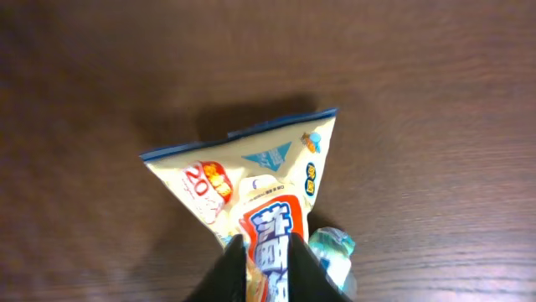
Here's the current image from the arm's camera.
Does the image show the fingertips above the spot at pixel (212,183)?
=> No.
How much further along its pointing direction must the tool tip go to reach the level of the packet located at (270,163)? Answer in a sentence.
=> Moving straight along its axis, the tool tip reaches the level of the packet located at (270,163) after 6.0 cm.
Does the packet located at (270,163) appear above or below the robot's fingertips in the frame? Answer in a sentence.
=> The packet located at (270,163) appears above the robot's fingertips in the frame.
